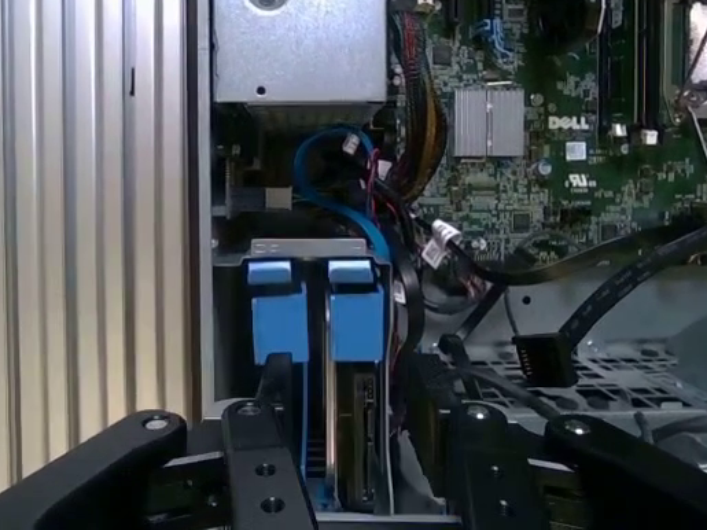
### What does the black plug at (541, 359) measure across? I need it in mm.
Approximately 14 mm.

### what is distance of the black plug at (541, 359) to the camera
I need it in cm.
Approximately 15 cm.

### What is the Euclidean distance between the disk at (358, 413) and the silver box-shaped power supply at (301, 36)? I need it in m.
Approximately 0.15 m.

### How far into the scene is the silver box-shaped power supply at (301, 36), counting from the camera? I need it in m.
Approximately 0.19 m.

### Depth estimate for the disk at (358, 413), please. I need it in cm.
Approximately 21 cm.

